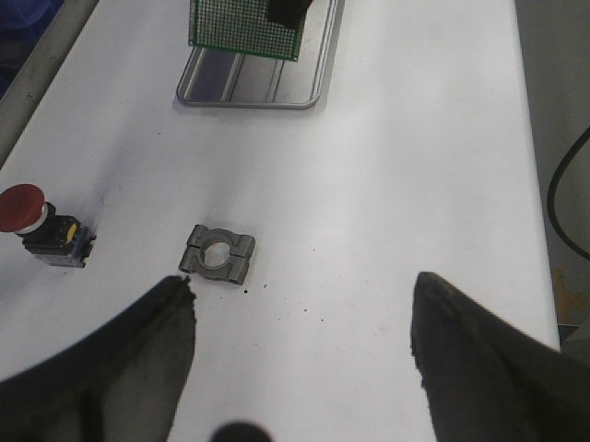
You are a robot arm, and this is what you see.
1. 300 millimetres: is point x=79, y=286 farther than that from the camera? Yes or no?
yes
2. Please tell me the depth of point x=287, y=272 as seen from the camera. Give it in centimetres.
roughly 34.6 centimetres
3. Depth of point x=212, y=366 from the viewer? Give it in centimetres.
roughly 31.7 centimetres
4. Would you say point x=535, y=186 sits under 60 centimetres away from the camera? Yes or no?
yes
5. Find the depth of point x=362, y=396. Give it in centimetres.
roughly 29.3 centimetres
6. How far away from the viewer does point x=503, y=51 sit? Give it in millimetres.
roughly 429 millimetres
